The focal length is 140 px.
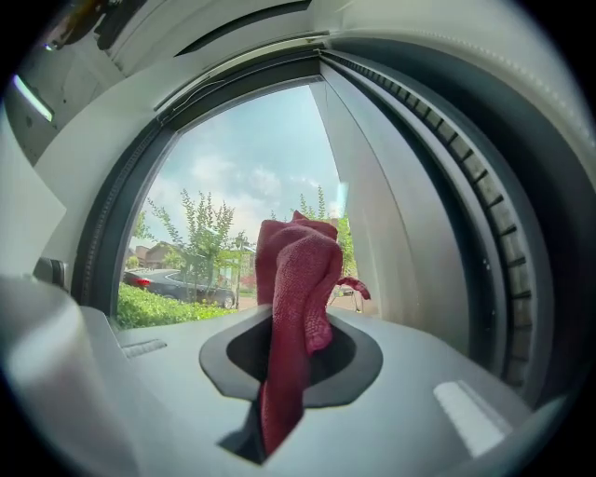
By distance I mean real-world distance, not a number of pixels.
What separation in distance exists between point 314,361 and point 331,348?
1.4 cm

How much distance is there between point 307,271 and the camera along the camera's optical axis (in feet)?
0.27

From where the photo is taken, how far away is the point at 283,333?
72 mm

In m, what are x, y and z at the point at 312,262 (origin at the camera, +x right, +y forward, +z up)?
(0.009, 0.086, -0.017)

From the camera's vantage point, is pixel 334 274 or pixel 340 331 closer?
pixel 340 331

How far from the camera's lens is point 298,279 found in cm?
8.1

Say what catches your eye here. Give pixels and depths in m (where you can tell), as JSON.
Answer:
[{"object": "red cloth", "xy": [295, 308], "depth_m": 0.075}, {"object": "window glass", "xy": [234, 214]}]

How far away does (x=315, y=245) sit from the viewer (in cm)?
9.2

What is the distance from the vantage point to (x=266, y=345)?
0.08m

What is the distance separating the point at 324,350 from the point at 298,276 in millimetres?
47

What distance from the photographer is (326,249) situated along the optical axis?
92mm

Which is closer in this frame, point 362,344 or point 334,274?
point 362,344

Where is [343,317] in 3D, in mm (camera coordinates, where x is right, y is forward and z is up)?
(27, 75, -49)

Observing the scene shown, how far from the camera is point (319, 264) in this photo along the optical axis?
87mm

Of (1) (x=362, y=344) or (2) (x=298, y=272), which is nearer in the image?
(1) (x=362, y=344)

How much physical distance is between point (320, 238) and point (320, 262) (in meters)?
0.02

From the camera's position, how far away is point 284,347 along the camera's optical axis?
6.9 cm

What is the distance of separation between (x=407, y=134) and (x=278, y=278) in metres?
0.15
